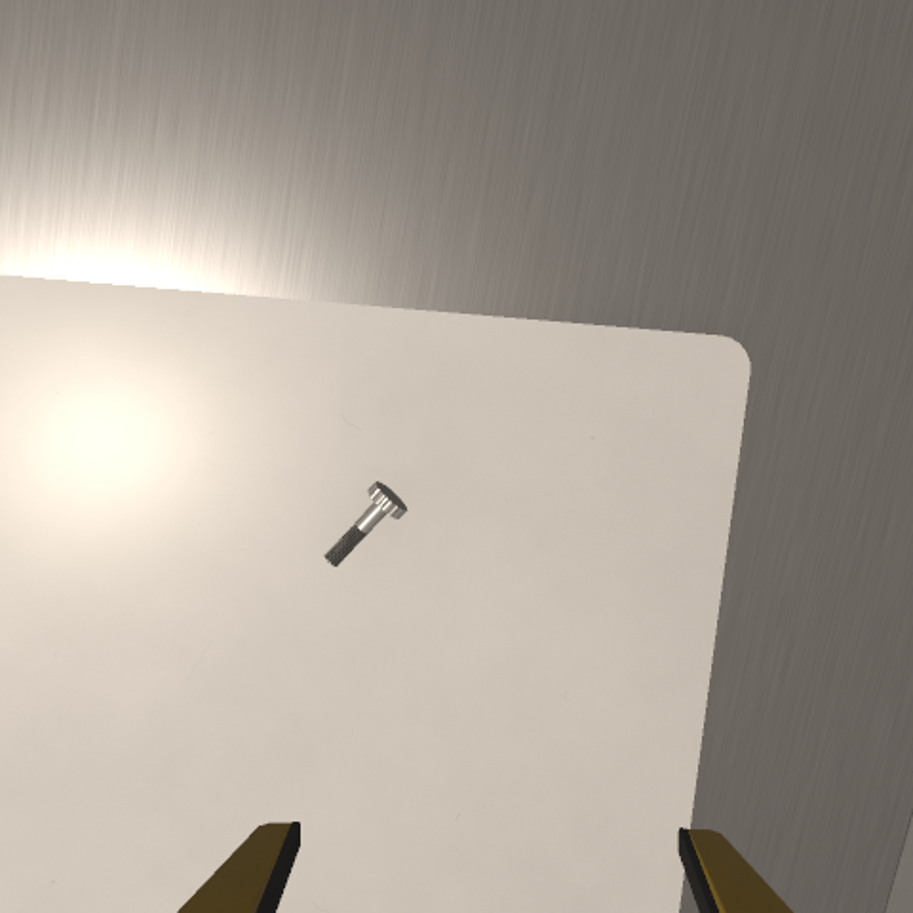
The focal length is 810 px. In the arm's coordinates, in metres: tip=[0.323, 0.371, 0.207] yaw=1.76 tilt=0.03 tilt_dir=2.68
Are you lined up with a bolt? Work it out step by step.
Bolt: pixel (368, 522)
Where the gripper would land: (483, 590)
Offset right in the image ≈ -0.039 m
Offset up in the image ≈ 0.027 m
Image right, in the arm's axes = (cos(yaw), sin(yaw)) = (cos(1.76), sin(1.76)) = (-0.188, 0.982)
Image up, in the arm's axes = (-sin(yaw), cos(yaw)) = (-0.982, -0.188)
Move = offset right × image right + offset up × image up = -0.039 × (-0.188, 0.982) + 0.027 × (-0.982, -0.188) = (-0.019, -0.043) m
New position = tip + move = (0.323, 0.371) + (-0.019, -0.043) = (0.304, 0.328) m
Distance to move = √((-0.019)² + (-0.043)²) = 0.047 m
Lined up (within 0.02 m)? 0.047 ≥ 0.02, so no
